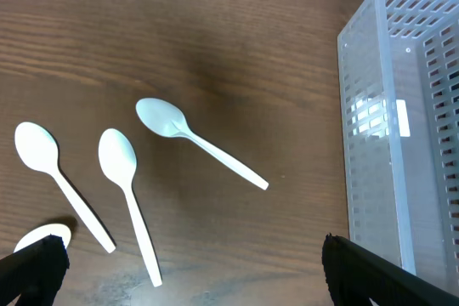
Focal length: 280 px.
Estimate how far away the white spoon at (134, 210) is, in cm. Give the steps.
Physical size ≈ 16.9 cm
Endpoints: (107, 129), (159, 285)
Size in pixels = sqrt((159 - 107)^2 + (285 - 129)^2) = 164 px
Depth = focal length * physical size / size in pixels = 280 * 16.9 / 164 = 28.9 cm
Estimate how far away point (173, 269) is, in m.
0.275
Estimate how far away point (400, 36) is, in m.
0.333
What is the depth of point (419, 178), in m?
0.305
